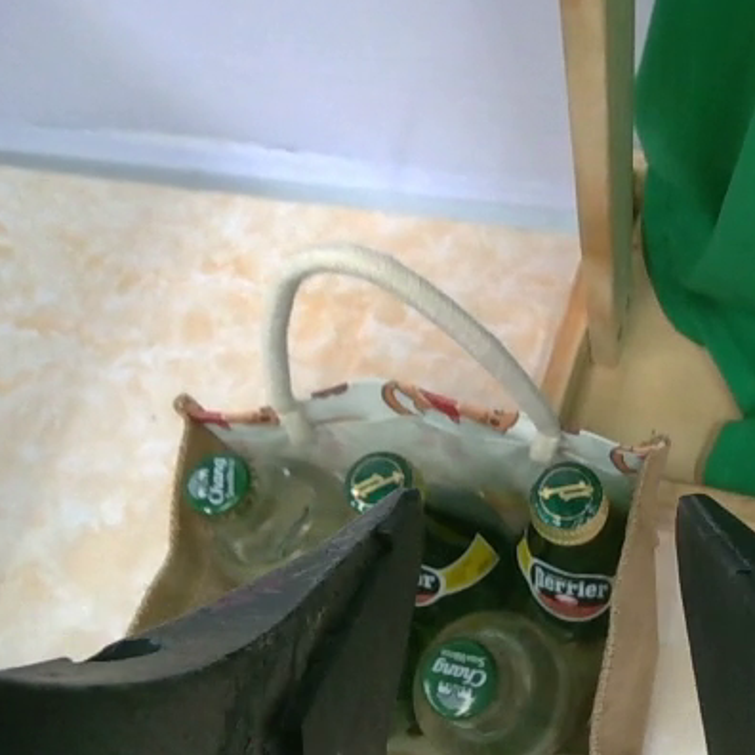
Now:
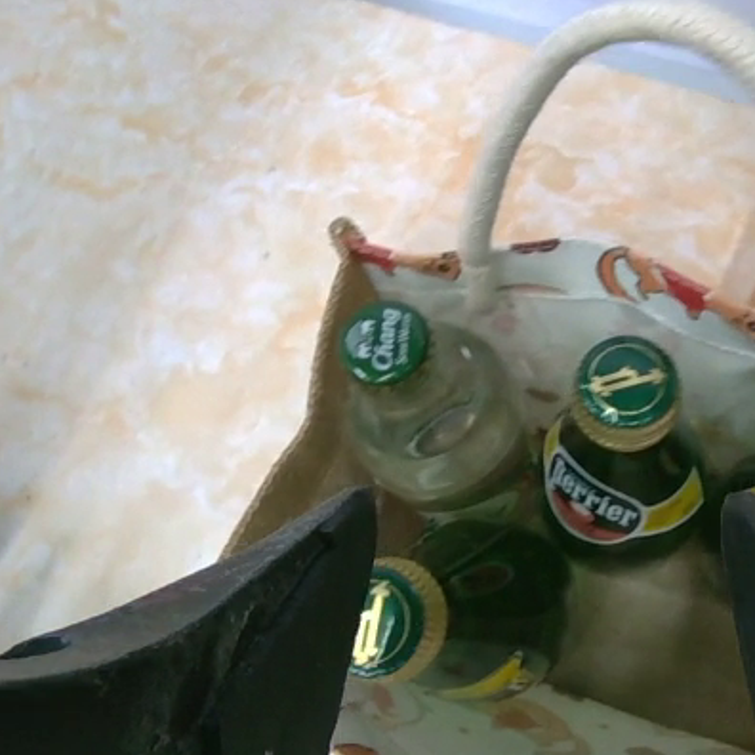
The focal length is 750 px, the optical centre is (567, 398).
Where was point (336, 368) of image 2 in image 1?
[186, 509]
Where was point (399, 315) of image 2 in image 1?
[225, 461]
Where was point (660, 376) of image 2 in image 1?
[399, 476]
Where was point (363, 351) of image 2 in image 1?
[201, 493]
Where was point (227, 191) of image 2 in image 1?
[114, 369]
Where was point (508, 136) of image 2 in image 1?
[274, 329]
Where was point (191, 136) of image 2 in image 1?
[78, 326]
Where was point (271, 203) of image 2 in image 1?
[154, 372]
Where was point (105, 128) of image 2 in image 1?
[1, 331]
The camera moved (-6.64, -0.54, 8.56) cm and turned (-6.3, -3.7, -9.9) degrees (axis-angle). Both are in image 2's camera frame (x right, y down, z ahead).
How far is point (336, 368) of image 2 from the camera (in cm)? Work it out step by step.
In image 1: (186, 509)
Lens distortion: small
Corrected for the turn = (186, 509) rotated by (6.3, 3.7, 9.9) degrees = (241, 364)
Parallax in x = 241 - 336 = -95 px
Pixels from centre = 241 - 567 = -326 px
Depth = (focal length * move right - pixels from centre * move ahead) / parallax = (750 * (-6.64) - (-326) * 8.56) / (-95) = (-4980 - (-2790.56)) / (-95) = -2189.44 / (-95) = 23.0 cm
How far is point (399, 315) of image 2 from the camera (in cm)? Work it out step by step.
In image 1: (225, 461)
Lens distortion: small
Corrected for the turn = (225, 461) rotated by (6.3, 3.7, 9.9) degrees = (283, 324)
Parallax in x = 283 - 399 = -116 px
Pixels from centre = 283 - 567 = -284 px
Depth = (focal length * move right - pixels from centre * move ahead) / parallax = (750 * (-6.64) - (-284) * 8.56) / (-116) = (-4980 - (-2431.04)) / (-116) = -2548.96 / (-116) = 22.0 cm
